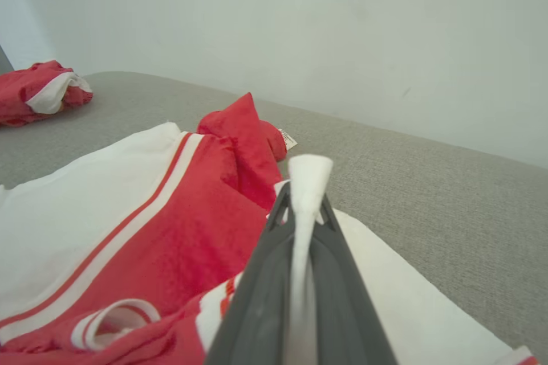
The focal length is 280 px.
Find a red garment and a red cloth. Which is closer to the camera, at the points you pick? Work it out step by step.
Red garment: at (5, 101), depth: about 28.9 cm
Red cloth: at (188, 250), depth: about 16.5 cm
Compare the depths: 16.5 < 28.9
Closer to the camera: red cloth
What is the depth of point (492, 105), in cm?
42.0
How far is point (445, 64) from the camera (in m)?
0.42
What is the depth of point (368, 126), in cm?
36.2
